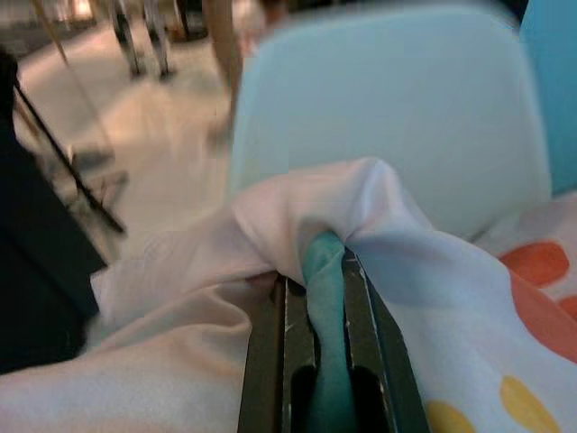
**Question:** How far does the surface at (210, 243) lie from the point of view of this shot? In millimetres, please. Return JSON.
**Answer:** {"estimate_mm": 123}

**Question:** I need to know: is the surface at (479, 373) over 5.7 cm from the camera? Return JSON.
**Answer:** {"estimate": true}

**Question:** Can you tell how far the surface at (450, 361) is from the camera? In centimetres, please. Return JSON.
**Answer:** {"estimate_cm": 8.7}

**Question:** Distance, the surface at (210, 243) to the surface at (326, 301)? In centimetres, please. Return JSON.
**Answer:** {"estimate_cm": 5.9}

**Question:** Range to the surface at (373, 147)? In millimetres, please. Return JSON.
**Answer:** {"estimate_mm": 306}

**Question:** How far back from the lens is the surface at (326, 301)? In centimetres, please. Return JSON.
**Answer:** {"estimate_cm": 7.6}

